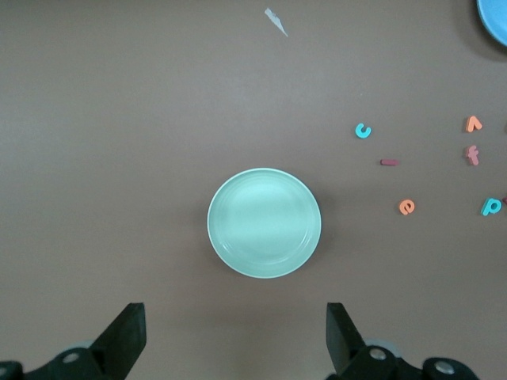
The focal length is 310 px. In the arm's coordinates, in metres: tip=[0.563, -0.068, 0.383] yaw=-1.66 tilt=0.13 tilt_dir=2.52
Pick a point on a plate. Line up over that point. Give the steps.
Plate: at (263, 213)
Spot straight below the gripper: (263, 186)
Offset right in the picture ≈ -0.002 m
Offset up in the picture ≈ -0.049 m
Picture right, in the arm's axes = (cos(yaw), sin(yaw)) = (cos(-1.66), sin(-1.66)) = (-0.089, -0.996)
Picture up, in the arm's axes = (-sin(yaw), cos(yaw)) = (0.996, -0.089)
Move = offset right × picture right + offset up × picture up = -0.002 × (-0.089, -0.996) + (-0.049) × (0.996, -0.089) = (-0.049, 0.006) m
New position = tip + move = (0.563, -0.068) + (-0.049, 0.006) = (0.514, -0.062) m
Length of the move = √((-0.049)² + 0.006²) = 0.049 m
Lined up before the move (within 0.02 m)? 0.049 ≥ 0.02, so no
